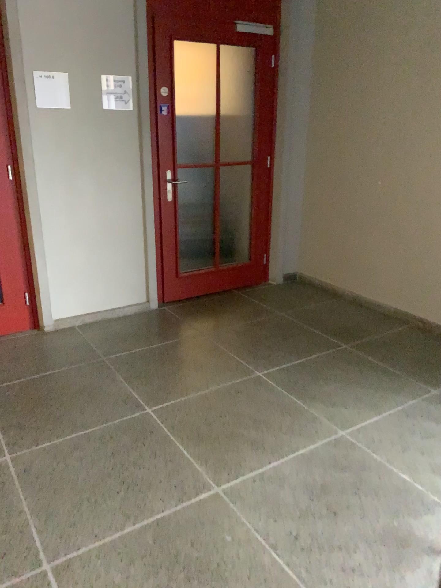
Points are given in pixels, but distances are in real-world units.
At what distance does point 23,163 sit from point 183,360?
1.64 meters

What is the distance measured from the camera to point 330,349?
10.6 feet

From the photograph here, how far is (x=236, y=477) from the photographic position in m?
2.05

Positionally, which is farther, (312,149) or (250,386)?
(312,149)

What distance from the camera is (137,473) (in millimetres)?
2078

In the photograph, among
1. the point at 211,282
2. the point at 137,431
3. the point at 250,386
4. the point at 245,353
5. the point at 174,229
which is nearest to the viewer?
the point at 137,431

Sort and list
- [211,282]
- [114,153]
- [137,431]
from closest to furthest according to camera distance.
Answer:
1. [137,431]
2. [114,153]
3. [211,282]

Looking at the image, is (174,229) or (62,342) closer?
(62,342)

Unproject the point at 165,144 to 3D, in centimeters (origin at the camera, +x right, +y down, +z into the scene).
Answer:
(-41, -107, 363)

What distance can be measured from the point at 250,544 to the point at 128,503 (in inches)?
20.1

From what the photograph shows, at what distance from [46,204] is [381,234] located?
2.48 metres

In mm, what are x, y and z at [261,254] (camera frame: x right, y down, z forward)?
(388, -299, 4434)

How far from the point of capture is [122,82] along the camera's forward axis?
330cm

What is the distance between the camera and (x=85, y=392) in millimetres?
2684

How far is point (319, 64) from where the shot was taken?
3.98 meters

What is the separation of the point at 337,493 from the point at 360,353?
1.34 metres

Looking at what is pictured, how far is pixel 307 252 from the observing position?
4.50 metres

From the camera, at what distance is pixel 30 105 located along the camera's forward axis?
119 inches

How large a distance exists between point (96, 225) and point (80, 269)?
34 cm

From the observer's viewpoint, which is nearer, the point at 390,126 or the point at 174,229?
the point at 390,126

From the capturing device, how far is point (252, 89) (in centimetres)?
401

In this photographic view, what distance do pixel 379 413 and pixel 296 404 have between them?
427 mm

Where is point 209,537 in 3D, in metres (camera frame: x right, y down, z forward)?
(-0.04, 0.91, 1.76)
